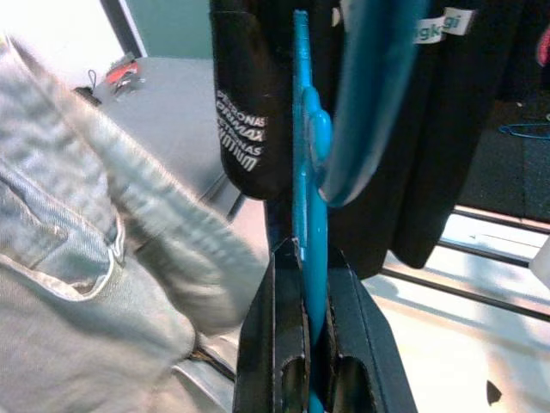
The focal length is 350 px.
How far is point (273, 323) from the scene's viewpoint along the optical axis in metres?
0.069

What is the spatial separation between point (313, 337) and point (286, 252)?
0.022m

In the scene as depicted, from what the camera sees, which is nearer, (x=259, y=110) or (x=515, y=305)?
(x=259, y=110)

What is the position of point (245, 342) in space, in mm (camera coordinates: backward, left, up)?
(-71, 6, -29)

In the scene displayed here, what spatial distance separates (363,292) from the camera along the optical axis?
7.8 cm

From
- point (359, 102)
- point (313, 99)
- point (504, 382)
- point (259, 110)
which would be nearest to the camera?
point (359, 102)

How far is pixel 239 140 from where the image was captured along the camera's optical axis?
37.1 cm

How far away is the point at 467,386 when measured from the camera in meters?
0.732

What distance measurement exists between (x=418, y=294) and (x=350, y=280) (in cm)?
86.0

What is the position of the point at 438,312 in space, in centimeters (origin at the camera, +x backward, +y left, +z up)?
(-81.7, -38.3, -26.7)

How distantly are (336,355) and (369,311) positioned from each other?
0.014m

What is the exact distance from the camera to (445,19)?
14.32 inches

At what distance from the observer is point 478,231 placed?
0.935m

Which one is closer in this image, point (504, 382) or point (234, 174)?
point (234, 174)

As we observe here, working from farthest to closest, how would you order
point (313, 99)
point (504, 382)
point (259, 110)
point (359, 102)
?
point (504, 382), point (259, 110), point (313, 99), point (359, 102)

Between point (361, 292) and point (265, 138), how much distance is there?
0.301m

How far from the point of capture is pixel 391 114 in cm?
6.2

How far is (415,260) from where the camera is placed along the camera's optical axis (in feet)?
2.145

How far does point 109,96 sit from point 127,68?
0.349 feet

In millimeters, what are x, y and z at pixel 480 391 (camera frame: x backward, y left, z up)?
(-725, -427, -400)

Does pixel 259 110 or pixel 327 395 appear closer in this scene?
pixel 327 395

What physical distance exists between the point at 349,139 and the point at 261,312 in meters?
0.039

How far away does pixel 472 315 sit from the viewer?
0.807m
